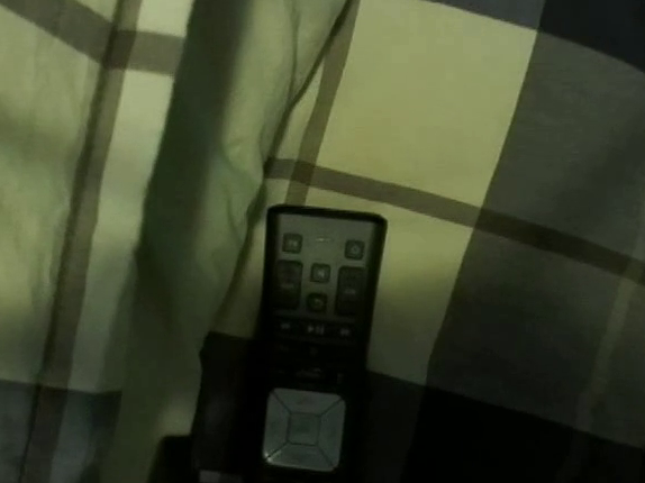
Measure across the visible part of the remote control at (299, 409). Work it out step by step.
Physical size ≈ 4.7 cm
Edges: (248, 404), (358, 415)
Size in pixels = √((358 − 248)² + (415 − 404)²) = 111 px
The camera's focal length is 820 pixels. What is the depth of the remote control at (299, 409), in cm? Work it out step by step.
Depth = focal length × physical size ÷ size in pixels = 820 × 4.7 ÷ 111 = 34.7 cm
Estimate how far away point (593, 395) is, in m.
0.365
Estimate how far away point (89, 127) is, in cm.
18.4
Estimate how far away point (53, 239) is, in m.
0.184
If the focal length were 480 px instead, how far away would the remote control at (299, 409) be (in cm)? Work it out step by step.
Depth = focal length × physical size ÷ size in pixels = 480 × 4.7 ÷ 111 = 20.3 cm
